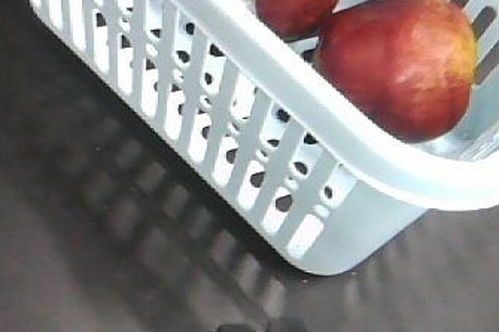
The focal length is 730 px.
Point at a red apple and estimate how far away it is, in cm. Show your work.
Pixel: (401, 54)
Edge pixels: (353, 7), (467, 110)
Size in the image = √((467 - 353)² + (110 - 7)²) = 154 px
Actual size ≈ 7.5 cm
Distance from the camera = focal length · actual size / size in the image = 730 · 7.5 / 154 = 35.6 cm
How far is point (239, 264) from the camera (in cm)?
35.2
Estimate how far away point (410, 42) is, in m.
0.338
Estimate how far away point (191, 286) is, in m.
0.341
